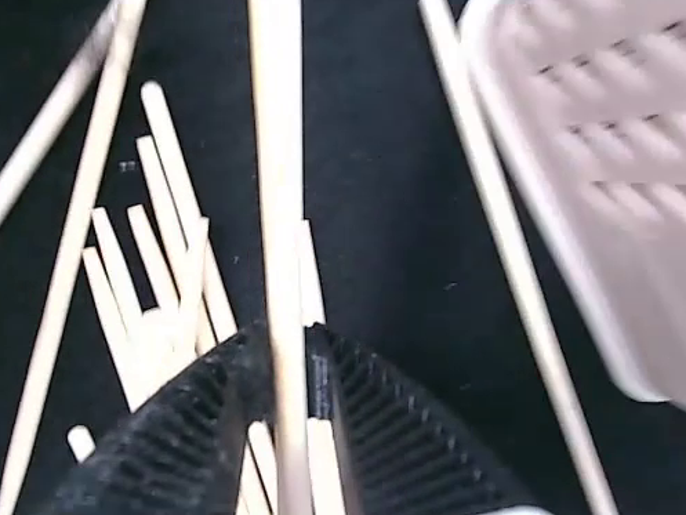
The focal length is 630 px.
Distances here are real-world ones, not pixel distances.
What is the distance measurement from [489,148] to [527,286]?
4.4 cm

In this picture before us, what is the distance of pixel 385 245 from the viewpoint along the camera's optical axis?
0.188m

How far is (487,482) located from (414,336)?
0.340 ft

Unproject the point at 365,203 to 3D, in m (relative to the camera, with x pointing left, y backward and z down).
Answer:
(-0.007, -0.186, -0.016)

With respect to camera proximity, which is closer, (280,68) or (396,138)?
(280,68)

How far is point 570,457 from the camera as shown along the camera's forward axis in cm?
20.6

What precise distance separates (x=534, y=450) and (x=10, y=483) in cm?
16.0

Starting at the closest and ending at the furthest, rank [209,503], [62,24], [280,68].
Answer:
[209,503] → [280,68] → [62,24]

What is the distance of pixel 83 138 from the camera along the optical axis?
0.568 feet

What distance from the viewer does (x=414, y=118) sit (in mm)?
184

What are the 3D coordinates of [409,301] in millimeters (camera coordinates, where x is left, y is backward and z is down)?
(-20, -191, 13)

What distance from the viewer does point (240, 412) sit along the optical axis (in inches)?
4.43

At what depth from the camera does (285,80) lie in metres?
0.123

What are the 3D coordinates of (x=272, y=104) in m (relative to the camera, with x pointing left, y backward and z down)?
(0.014, -0.123, -0.030)

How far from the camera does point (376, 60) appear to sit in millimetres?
180

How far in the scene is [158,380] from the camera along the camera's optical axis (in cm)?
18.4

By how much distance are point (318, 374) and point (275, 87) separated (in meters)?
0.058

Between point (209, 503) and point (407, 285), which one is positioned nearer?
point (209, 503)

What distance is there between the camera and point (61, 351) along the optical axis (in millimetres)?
180

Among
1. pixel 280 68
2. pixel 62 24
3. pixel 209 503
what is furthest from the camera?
pixel 62 24

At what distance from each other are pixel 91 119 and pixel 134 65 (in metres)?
0.019

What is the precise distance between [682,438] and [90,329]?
192 mm
